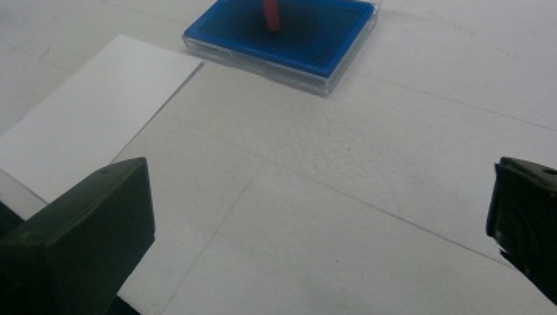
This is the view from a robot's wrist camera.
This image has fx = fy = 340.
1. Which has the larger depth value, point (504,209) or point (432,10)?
point (432,10)
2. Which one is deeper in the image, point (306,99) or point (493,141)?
point (306,99)
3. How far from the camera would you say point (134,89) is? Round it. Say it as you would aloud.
twenty-seven centimetres
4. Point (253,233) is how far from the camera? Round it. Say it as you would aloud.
nineteen centimetres
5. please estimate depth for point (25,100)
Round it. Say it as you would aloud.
twenty-nine centimetres
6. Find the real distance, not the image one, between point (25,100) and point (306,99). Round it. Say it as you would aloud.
twenty-four centimetres
